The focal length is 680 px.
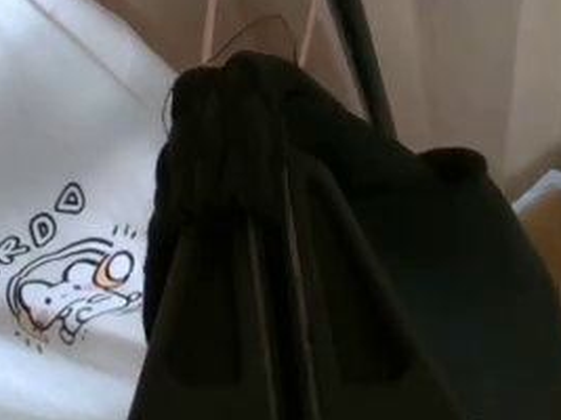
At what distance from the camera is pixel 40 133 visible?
574 mm

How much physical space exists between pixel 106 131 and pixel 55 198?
0.079 meters

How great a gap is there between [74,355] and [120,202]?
0.591 feet

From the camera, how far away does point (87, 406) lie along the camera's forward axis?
0.754 m

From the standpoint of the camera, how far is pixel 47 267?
25.65 inches

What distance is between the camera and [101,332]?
807 mm

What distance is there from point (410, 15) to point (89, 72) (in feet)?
1.559

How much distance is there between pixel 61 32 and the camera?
1.804ft

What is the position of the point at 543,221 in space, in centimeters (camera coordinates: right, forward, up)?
(50.4, 139.3, -2.1)

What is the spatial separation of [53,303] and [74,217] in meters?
0.125

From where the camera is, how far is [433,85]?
3.469 feet

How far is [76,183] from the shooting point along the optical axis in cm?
62.9

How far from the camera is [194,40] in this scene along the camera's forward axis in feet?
2.628

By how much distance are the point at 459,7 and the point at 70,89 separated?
51.3 centimetres

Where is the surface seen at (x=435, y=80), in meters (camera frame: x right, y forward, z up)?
(0.226, 1.042, 0.193)

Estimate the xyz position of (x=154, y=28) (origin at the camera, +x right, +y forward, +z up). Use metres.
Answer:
(-0.143, 0.752, 0.203)

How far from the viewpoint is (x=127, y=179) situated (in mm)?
681
